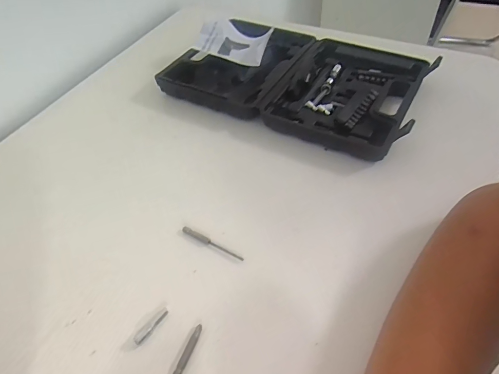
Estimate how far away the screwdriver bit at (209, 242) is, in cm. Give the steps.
Edges: (182, 228), (243, 260)
True size ≈ 7.0 cm
Size in pixels = sqrt((243 - 182)^2 + (260 - 228)^2) = 69 px
Focal length ≈ 380 px
Distance from the camera = focal length * true size / size in pixels = 380 * 7.0 / 69 = 38.6 cm
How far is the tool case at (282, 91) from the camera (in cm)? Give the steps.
Edges: (155, 76), (413, 119)
True size ≈ 38.2 cm
Size in pixels = sqrt((413 - 155)^2 + (119 - 76)^2) = 262 px
Distance from the camera = focal length * true size / size in pixels = 380 * 38.2 / 262 = 55.4 cm
